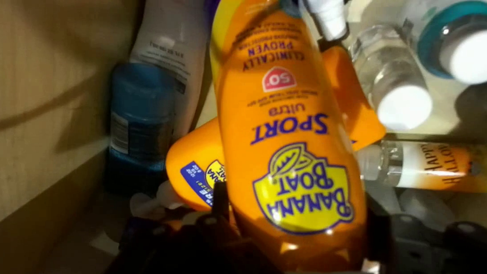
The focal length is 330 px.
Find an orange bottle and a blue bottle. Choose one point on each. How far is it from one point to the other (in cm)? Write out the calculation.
Orange bottle: at (295, 134), depth ≈ 13.5 cm
Blue bottle: at (141, 116), depth ≈ 23.4 cm
Gap in the image plane ≈ 9.1 cm
Depth gap = 23.4 − 13.5 = 9.9 cm
Straight-line distance = √(gap in the image plane² + depth gap²) = √(9.1² + 9.9²) = 13.4 cm
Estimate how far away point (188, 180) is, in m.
0.254
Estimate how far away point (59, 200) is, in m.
0.238
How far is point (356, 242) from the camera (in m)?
0.127
